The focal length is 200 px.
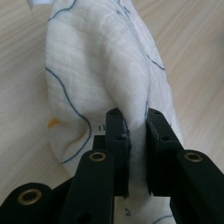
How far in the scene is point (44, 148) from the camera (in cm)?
15.4

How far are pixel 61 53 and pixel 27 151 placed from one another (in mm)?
78

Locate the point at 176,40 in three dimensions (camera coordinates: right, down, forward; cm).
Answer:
(7.5, -8.3, 23.4)

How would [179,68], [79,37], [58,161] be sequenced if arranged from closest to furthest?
[79,37] < [58,161] < [179,68]

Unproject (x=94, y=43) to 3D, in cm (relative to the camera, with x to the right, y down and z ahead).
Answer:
(-0.9, -3.7, 10.8)

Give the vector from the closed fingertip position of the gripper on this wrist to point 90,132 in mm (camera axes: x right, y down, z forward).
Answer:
(-25, 6, 16)

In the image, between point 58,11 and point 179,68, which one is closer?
point 58,11

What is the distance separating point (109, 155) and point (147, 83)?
0.133ft

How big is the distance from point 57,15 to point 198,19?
21.1 cm

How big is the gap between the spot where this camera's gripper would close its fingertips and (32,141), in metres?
0.08

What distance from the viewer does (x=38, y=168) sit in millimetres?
149

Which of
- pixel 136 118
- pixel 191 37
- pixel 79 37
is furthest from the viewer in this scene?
pixel 191 37

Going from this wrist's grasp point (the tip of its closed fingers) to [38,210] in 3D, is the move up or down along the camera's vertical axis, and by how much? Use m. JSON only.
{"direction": "down", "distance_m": 0.018}

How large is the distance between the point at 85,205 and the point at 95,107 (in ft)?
0.25

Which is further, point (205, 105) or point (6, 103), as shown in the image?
point (205, 105)

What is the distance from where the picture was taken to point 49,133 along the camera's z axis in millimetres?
154

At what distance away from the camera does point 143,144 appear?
0.295 feet

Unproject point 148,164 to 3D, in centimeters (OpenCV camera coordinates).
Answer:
(1.6, 2.3, 8.7)

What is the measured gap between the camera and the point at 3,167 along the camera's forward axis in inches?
5.61

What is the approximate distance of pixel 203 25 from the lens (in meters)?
0.26

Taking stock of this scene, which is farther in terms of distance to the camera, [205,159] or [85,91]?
[85,91]

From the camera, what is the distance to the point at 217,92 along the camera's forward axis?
0.745ft

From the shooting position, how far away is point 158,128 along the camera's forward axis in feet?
0.28

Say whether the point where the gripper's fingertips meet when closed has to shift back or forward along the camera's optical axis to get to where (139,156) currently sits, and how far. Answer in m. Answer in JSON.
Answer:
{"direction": "back", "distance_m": 0.024}

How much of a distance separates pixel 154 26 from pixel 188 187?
0.21 meters

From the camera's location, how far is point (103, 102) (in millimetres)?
118

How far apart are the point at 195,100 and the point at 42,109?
6.05 inches
